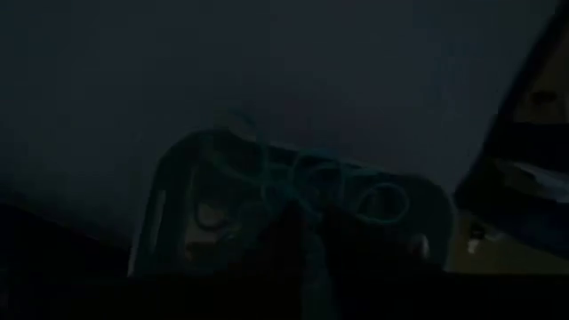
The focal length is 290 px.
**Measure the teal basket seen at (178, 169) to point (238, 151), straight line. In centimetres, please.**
About 3.6 cm apart.

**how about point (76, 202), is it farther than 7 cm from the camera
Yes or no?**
Yes.

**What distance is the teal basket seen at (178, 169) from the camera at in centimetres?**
That's 16.7 cm.

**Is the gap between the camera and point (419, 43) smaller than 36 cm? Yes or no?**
Yes.

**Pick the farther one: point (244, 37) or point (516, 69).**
Point (516, 69) is further.

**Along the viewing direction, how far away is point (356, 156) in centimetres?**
Its depth is about 19.2 cm.

